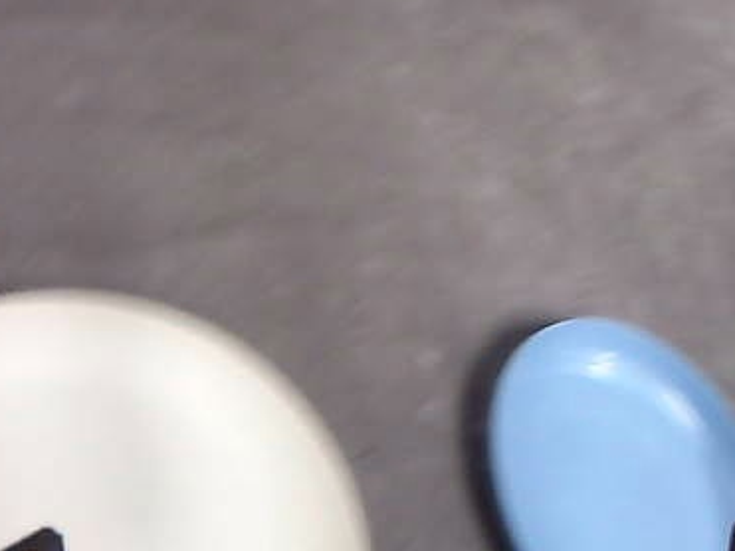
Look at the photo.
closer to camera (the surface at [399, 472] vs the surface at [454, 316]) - the surface at [399, 472]
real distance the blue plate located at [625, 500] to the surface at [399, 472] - 0.137 m
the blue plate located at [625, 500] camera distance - 0.465 m
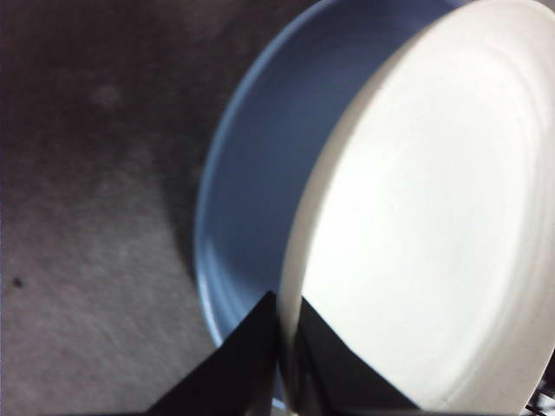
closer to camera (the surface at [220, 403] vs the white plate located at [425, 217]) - the surface at [220, 403]
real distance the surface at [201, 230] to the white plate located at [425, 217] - 0.096 m
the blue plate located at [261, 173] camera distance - 0.164 m
